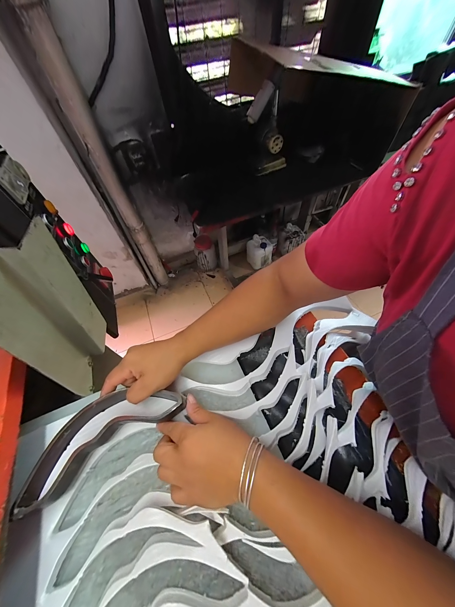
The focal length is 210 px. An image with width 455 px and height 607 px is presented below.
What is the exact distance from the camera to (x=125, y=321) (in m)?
1.594

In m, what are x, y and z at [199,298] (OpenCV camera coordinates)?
(-0.234, -0.043, 1.771)

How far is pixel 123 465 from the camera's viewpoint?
297 mm

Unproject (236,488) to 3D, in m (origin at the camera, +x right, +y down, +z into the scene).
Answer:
(0.009, 0.201, 0.229)

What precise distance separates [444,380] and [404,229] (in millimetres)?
132

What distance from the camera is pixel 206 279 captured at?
1.869 m

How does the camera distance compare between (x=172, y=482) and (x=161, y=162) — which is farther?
(x=161, y=162)

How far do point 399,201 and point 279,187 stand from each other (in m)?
1.469

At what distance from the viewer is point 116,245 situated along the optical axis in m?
1.339

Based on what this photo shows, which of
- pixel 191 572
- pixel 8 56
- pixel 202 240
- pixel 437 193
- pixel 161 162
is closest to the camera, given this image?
pixel 437 193

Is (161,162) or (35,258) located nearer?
(35,258)

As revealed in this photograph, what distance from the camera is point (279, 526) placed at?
0.204 meters

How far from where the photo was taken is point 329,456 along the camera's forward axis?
0.264 metres

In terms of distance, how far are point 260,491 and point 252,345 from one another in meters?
0.205

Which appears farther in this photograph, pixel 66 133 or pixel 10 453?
pixel 66 133

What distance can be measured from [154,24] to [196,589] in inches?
60.65

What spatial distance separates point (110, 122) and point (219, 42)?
60.7 cm

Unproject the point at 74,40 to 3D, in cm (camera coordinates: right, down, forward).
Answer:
(-55.1, -94.6, 75.7)

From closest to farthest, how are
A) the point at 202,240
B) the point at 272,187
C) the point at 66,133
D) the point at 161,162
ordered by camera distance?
the point at 66,133, the point at 161,162, the point at 272,187, the point at 202,240

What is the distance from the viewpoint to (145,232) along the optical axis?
1.436m

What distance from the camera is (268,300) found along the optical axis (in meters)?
0.347

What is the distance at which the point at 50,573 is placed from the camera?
0.764 feet

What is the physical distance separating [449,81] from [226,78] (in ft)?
3.952
